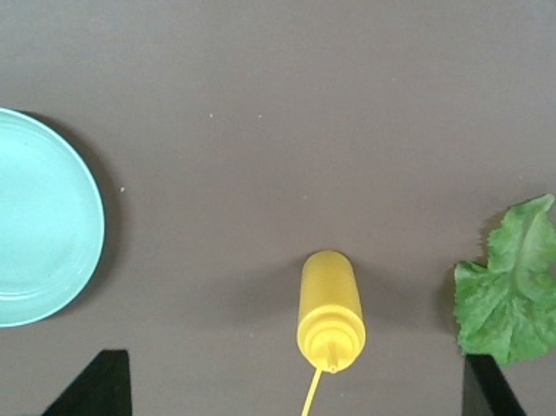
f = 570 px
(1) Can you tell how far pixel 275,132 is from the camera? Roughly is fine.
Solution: 0.51 m
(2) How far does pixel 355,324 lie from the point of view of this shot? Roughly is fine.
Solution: 0.40 m
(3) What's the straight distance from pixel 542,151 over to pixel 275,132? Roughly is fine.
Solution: 0.25 m
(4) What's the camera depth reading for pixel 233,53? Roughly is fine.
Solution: 0.50 m
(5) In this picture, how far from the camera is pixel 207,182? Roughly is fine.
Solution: 0.52 m
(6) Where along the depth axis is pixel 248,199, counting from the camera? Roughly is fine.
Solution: 0.53 m
